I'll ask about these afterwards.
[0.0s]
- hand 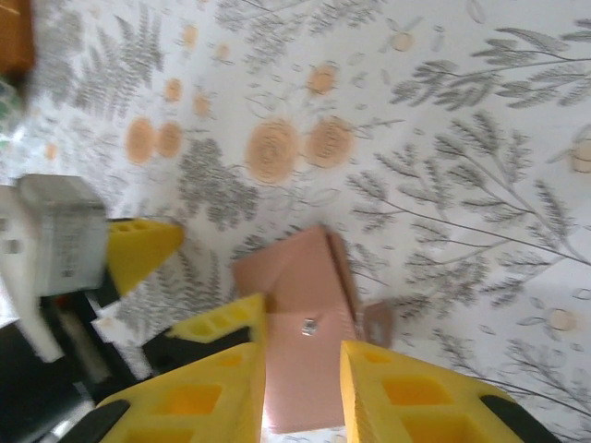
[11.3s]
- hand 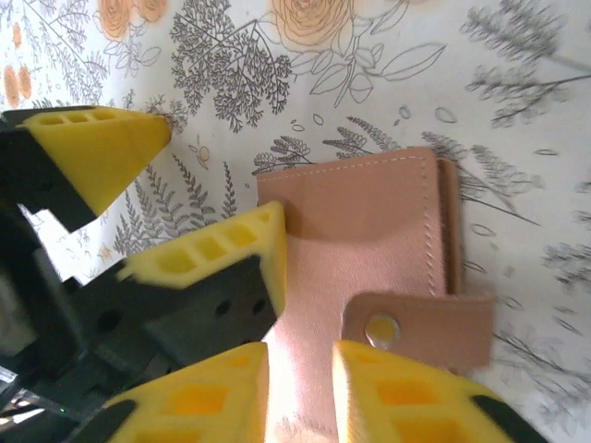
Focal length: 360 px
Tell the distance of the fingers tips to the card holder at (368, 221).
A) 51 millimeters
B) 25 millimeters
A) 51 millimeters

